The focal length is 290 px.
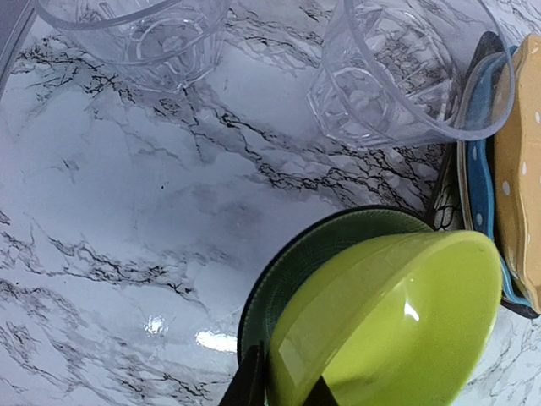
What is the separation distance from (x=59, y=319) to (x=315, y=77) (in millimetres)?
233

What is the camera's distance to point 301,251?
96mm

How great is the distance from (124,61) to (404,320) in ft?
0.722

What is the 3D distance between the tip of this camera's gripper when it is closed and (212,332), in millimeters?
82

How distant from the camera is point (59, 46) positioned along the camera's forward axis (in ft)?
0.451

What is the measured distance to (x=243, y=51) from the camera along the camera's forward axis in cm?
15.7

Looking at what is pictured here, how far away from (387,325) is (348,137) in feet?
0.361

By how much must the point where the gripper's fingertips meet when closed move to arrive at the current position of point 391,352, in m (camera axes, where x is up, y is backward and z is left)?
(-0.021, -0.033, -0.059)

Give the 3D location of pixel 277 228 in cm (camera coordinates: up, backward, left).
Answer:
(-1.1, -16.4, -0.1)

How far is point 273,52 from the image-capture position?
0.159 meters

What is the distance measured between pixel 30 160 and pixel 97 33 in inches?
5.08

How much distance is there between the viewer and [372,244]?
0.089m

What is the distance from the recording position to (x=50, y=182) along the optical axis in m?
0.142

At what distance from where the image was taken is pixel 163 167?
153mm

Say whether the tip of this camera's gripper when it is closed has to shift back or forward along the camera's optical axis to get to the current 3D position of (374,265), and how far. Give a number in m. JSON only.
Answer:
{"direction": "back", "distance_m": 0.019}

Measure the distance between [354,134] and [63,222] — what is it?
191 millimetres

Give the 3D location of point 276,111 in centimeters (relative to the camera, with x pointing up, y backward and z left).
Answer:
(5.7, -16.1, -0.1)

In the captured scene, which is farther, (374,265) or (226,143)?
(226,143)

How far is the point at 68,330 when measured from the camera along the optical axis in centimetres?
14.7

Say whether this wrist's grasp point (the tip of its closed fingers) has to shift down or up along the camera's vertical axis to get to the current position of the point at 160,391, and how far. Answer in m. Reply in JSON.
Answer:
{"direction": "down", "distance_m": 0.071}

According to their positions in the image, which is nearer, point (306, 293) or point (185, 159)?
point (306, 293)

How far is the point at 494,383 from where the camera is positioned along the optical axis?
0.204m

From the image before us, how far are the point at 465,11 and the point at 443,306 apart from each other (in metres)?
0.259

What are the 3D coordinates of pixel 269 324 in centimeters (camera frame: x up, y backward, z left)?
(-4.1, -9.6, 0.2)

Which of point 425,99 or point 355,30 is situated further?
point 425,99
